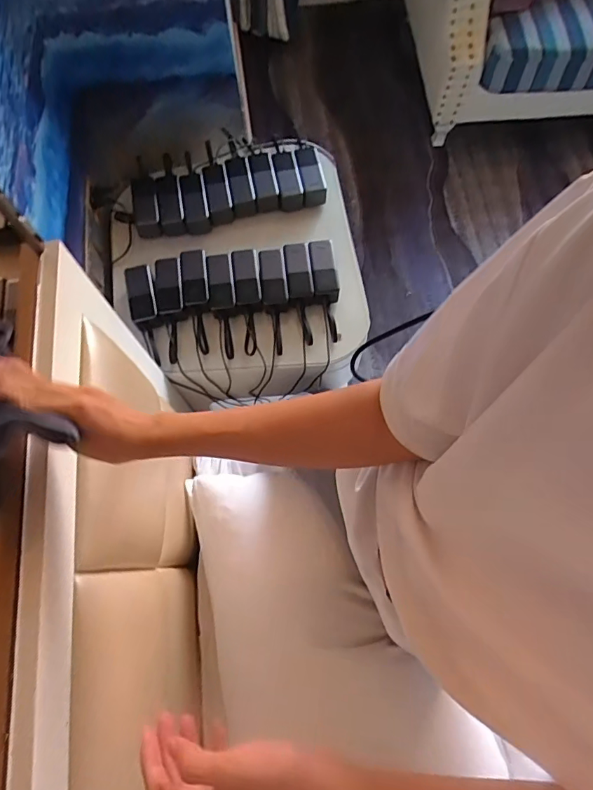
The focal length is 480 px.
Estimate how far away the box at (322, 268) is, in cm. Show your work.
Edges: (321, 240), (329, 303)
Physical size ≈ 13.0 cm
Size in pixels = sqrt((329 - 321)^2 + (303 - 240)^2) = 64 px
Distance = focal length * physical size / size in pixels = 480 * 13.0 / 64 = 97.5 cm
